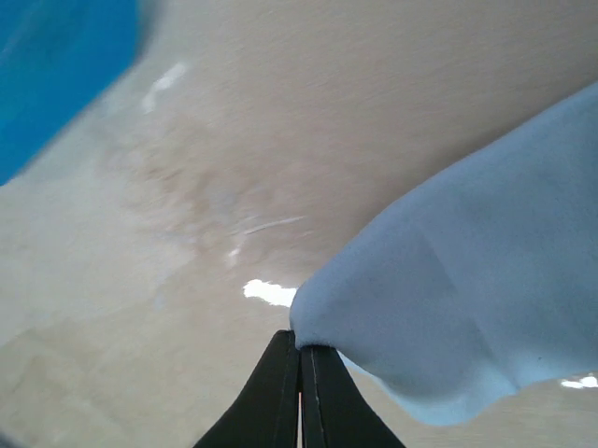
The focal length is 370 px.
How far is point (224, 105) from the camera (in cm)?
12.8
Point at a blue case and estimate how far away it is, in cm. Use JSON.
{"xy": [56, 66], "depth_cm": 16.2}
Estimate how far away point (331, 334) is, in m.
0.097
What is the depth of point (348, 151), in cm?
11.2
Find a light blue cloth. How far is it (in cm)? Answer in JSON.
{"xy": [468, 308], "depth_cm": 10.2}
